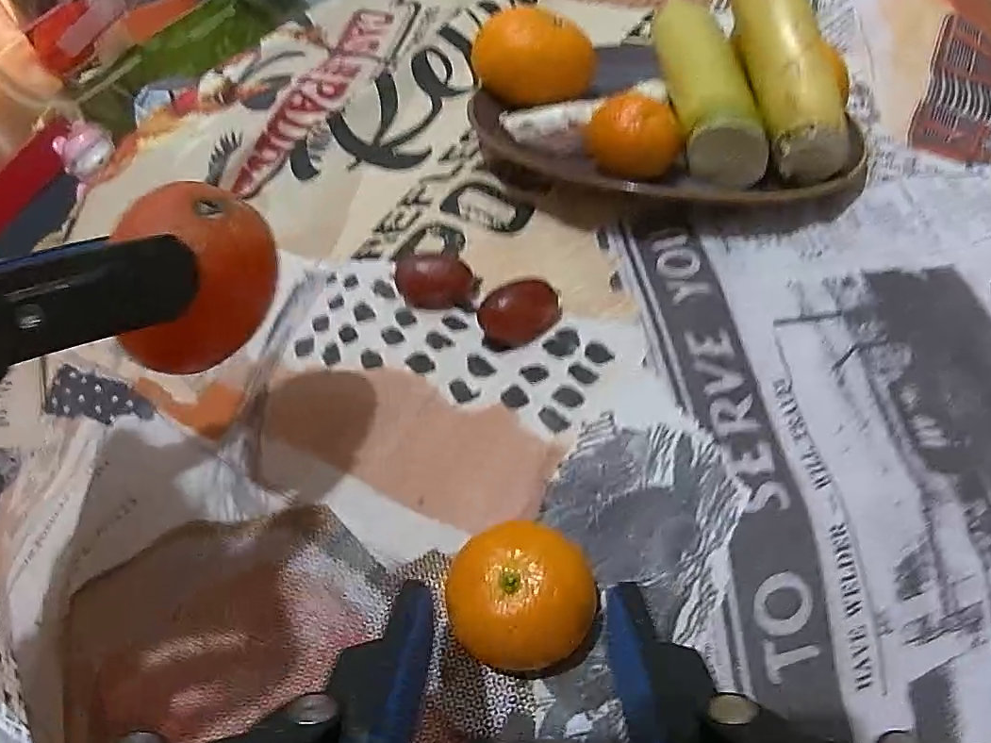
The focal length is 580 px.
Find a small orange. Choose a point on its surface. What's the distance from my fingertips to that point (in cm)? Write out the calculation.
Where the fingertips would meet: pixel (520, 619), depth ≈ 12.9 cm
Small orange: pixel (523, 608), depth ≈ 11.6 cm
Forward = object depth - fingertip depth = 11.6 - 12.9 = -1.3 cm
Right of the fingertips ≈ 0.1 cm
Down from the fingertips ≈ -0.6 cm
Straight-line distance = √(forward² + right² + down²) = √((-1.3)² + 0.1² + (-0.6)²) = 1.4 cm
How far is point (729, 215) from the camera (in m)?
0.20
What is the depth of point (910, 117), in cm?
23.0
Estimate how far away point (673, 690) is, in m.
0.08
